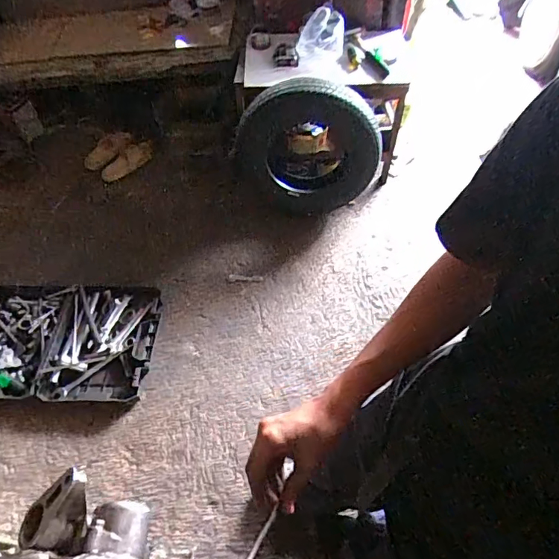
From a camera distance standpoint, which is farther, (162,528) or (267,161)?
(267,161)

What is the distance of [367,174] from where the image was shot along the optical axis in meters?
1.806

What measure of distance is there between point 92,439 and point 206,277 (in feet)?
2.095

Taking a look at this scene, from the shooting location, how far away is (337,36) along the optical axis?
1531 millimetres

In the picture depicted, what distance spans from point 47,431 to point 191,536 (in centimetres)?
52.3

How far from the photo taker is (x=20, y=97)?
1982 millimetres

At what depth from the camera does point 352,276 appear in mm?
1663

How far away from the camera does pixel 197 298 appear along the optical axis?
5.356 ft

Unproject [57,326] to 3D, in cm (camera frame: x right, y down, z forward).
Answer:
(-73.6, 15.6, 153.0)

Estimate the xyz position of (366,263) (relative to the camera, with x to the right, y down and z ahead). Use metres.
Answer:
(0.315, -0.058, 1.692)

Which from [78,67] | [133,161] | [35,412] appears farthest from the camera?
[133,161]

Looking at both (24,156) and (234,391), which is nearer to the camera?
(234,391)

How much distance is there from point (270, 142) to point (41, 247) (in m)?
0.991

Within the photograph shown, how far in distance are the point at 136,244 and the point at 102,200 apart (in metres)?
0.209

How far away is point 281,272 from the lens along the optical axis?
1.673 m

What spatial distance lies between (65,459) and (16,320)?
0.510 meters

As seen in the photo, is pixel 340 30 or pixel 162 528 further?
pixel 340 30

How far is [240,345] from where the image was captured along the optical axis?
1527mm

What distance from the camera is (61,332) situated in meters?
1.518

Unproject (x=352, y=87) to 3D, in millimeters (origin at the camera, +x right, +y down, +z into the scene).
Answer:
(241, -630, 1524)

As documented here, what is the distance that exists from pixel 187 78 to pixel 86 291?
36.84 inches

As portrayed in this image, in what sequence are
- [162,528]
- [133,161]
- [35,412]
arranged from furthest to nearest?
[133,161], [35,412], [162,528]

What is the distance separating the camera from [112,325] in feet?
5.002
